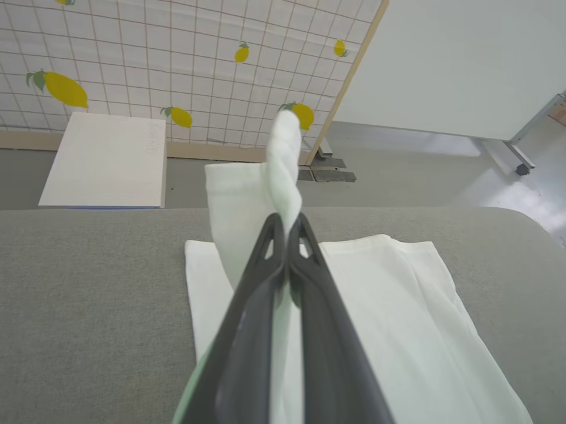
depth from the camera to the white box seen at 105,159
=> 23.7 in from the camera.
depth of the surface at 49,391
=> 8.5 in from the camera.
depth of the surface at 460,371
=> 12.8 in from the camera.
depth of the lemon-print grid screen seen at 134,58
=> 23.0 in from the camera.
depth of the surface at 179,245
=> 12.6 in from the camera.
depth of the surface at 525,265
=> 19.2 in from the camera.
